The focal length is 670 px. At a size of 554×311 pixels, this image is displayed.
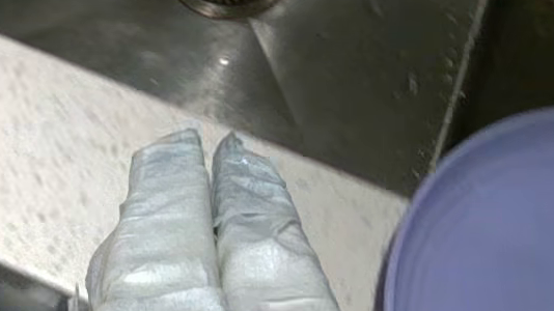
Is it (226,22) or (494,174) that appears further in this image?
(226,22)

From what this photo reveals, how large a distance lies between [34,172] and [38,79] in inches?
1.85

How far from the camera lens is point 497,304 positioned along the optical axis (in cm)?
28.8

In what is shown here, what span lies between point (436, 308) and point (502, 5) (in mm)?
426

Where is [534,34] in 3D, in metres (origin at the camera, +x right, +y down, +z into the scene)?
(0.190, -0.090, 0.562)

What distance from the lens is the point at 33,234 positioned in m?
0.261

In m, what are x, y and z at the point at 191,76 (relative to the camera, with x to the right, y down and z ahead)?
(-0.074, -0.067, 0.571)

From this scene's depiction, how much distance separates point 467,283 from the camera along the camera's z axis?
0.287m

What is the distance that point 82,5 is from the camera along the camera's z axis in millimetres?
579

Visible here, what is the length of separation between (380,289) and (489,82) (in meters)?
0.342

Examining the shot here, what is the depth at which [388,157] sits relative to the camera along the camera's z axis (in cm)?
56.7

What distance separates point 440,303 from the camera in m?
0.280

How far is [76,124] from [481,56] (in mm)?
421

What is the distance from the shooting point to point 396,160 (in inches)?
22.26

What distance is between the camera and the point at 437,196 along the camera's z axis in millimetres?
287

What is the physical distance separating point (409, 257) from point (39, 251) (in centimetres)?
14.8

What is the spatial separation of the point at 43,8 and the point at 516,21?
0.396 metres

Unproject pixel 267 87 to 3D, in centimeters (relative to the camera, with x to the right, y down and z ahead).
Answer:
(-1.1, -5.7, 58.0)

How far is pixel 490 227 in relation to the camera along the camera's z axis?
0.980 ft
